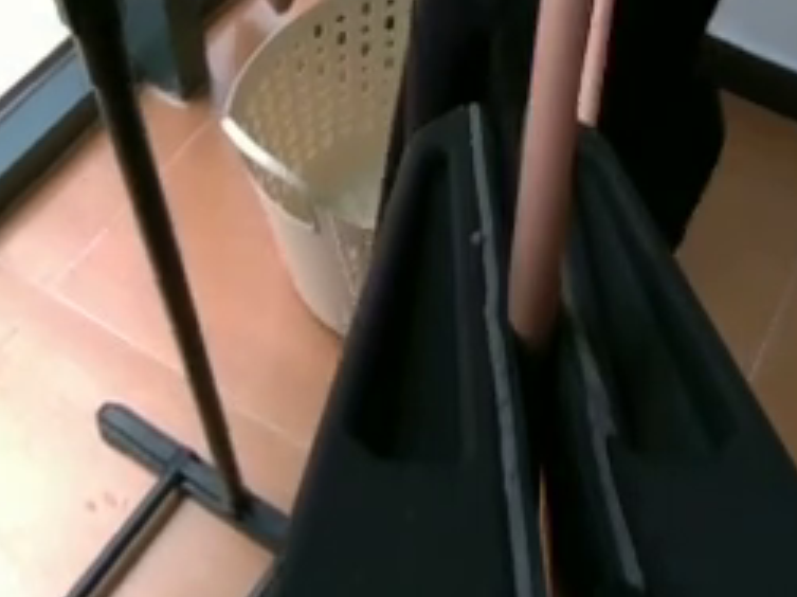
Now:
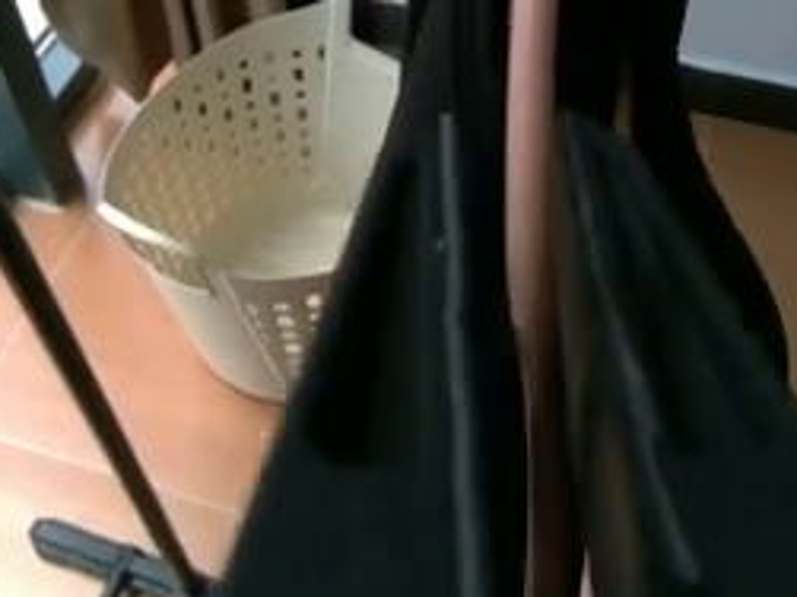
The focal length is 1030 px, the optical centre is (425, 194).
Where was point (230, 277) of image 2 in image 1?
[335, 218]
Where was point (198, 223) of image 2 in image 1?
[313, 148]
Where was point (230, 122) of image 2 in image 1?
[365, 56]
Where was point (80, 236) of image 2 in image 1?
[199, 134]
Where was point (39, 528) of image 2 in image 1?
[107, 411]
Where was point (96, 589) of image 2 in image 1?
[149, 481]
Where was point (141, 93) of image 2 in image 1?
[282, 5]
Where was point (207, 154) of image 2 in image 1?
[337, 83]
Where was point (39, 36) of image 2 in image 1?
out of view
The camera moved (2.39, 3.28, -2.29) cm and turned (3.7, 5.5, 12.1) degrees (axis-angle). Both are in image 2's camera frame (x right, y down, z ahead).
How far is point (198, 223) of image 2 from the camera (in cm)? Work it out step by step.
Same point in image 1: (313, 148)
Lens distortion: small
Corrected for the turn = (313, 148) rotated by (-3.7, -5.5, -12.1) degrees = (212, 249)
Disparity in y = 249 - 223 = 26 px
Pixels from centre = 249 - 194 = 55 px
Depth = (focal length × move down - pixels from centre × move ahead) / disparity = (1030 × 3.28 - 55 × (-2.29)) / 26 = (3378.4 - (-125.95)) / 26 = 3504.35 / 26 = 134.8 cm
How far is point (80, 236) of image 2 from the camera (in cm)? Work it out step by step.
Same point in image 1: (199, 134)
Lens distortion: small
Corrected for the turn = (199, 134) rotated by (-3.7, -5.5, -12.1) degrees = (93, 260)
Disparity in y = 260 - 236 = 24 px
Pixels from centre = 260 - 194 = 66 px
Depth = (focal length × move down - pixels from centre × move ahead) / disparity = (1030 × 3.28 - 66 × (-2.29)) / 24 = (3378.4 - (-151.14)) / 24 = 3529.54 / 24 = 147.1 cm
